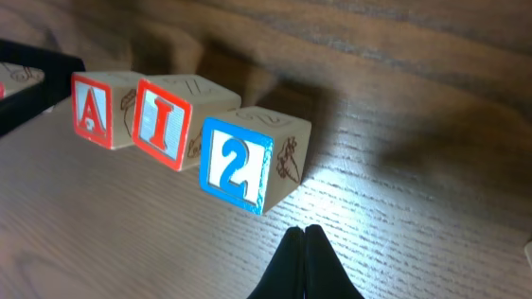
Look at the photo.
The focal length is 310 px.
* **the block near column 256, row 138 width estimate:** 40 mm
